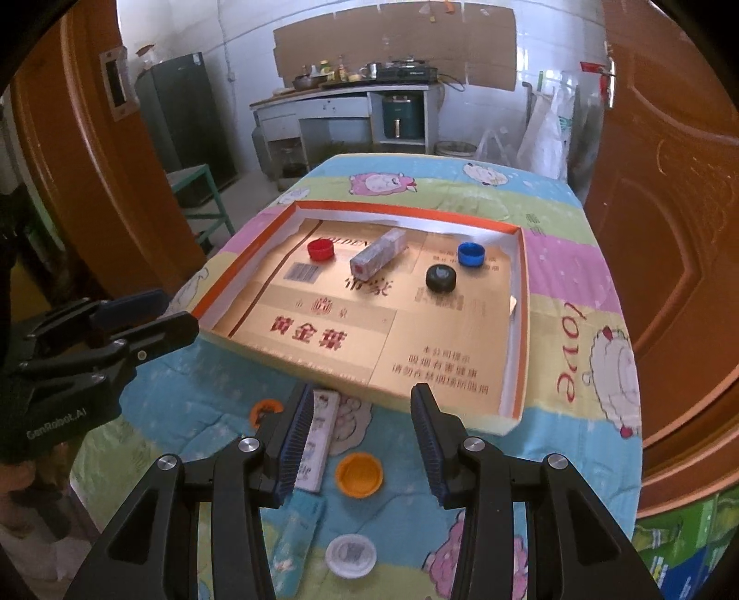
Prompt: What is the distance between the camera and the small pale box located at (380, 253)? Round it. Tell me briefly.
Response: 28 centimeters, roughly.

Prompt: Estimate the distance from the camera to the blue cap located at (471, 254). Round it. Tell me briefly.
Response: Close to 29 centimeters.

Prompt: camera to point (428, 107) distance pls
Round it. Tell me briefly.
Response: 122 centimeters from the camera.

Prompt: How far does the camera sit from the shallow orange-rimmed tray located at (520, 323)? Round it. Tell me briefly.
Response: Estimated at 21 centimeters.

